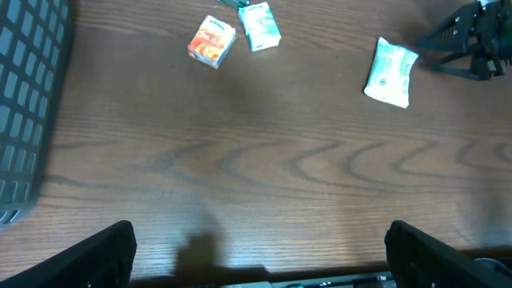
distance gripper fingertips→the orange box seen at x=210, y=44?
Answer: approx. 38.0 centimeters
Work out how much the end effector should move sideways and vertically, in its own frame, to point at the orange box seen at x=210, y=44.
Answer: left by 7.5 centimeters, up by 3.4 centimeters
